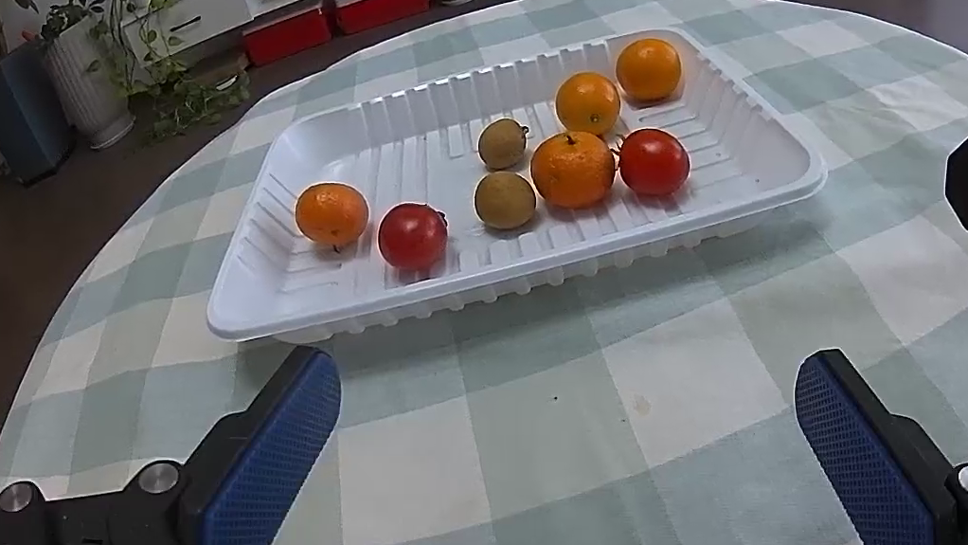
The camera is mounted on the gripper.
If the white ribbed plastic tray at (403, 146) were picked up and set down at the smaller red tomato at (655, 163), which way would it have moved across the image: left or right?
Right.
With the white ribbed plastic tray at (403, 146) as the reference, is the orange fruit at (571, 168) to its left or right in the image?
Right.
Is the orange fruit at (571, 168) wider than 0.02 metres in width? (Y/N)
Y.
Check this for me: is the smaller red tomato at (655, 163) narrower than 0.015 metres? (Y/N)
N.
